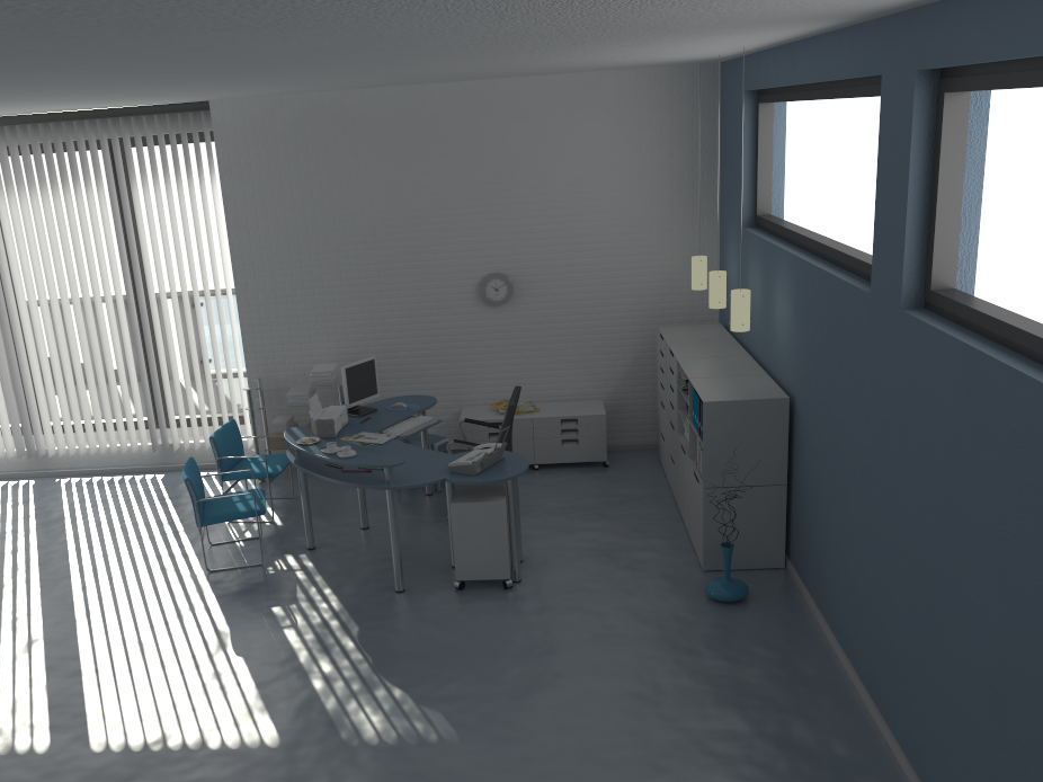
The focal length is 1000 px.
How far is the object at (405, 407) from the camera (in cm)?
794.2
